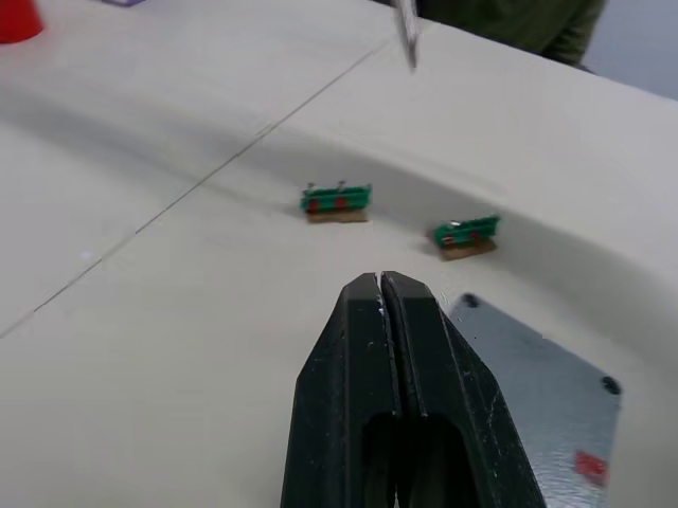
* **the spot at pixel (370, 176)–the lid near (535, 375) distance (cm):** 20.6
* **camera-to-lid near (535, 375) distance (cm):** 16.3
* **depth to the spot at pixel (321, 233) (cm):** 27.8
